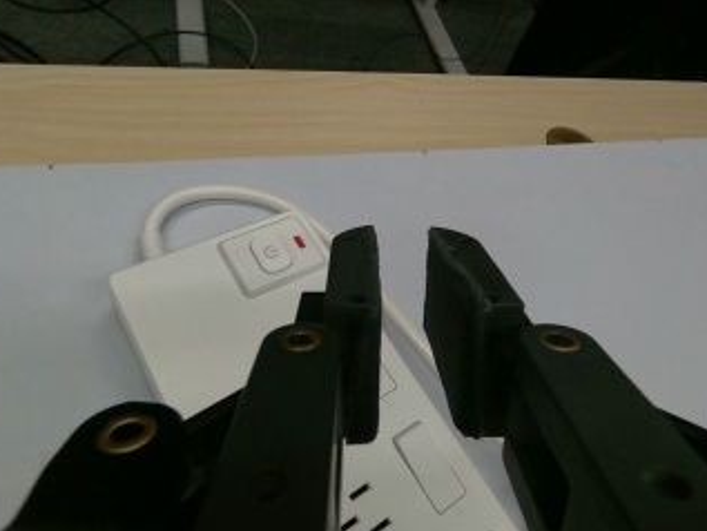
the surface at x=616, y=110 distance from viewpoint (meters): 0.42
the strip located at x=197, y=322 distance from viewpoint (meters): 0.18
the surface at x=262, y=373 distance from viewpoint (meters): 0.07
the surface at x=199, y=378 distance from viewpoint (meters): 0.17
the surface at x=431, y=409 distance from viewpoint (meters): 0.18
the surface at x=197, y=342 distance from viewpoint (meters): 0.18
